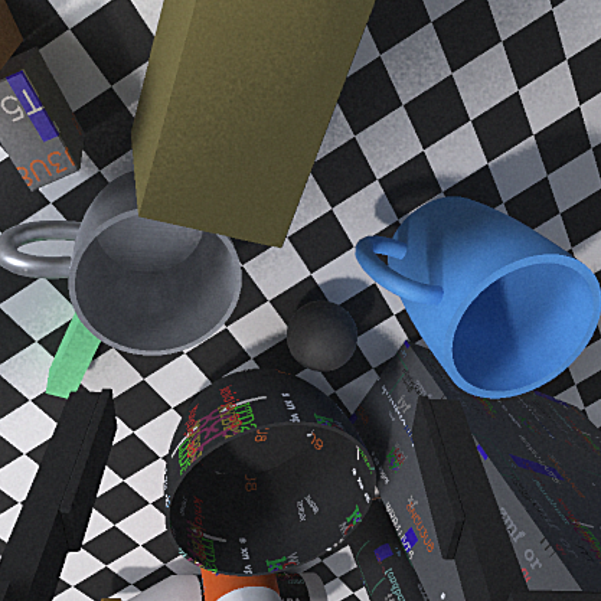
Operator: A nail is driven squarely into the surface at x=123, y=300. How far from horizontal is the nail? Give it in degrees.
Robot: 6
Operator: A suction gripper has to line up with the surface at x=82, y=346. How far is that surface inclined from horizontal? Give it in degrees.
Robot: 0
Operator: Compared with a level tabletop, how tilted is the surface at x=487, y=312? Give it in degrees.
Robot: 84
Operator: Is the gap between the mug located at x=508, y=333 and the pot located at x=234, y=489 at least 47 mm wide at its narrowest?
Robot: yes
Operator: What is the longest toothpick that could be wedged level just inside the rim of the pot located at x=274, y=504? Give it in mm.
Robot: 122
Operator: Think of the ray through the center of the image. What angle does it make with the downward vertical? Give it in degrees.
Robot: 35
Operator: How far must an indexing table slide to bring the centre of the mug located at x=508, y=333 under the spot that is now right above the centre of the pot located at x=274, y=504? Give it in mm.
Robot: 172
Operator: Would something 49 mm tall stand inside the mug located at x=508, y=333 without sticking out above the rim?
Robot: yes
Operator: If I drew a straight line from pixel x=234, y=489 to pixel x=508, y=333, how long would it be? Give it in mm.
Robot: 214
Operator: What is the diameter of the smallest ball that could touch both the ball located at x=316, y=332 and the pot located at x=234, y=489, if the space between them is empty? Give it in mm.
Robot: 11
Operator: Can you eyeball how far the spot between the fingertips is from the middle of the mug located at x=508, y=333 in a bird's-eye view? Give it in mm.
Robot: 180
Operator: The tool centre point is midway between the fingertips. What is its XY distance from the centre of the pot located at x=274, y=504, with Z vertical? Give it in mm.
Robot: 207
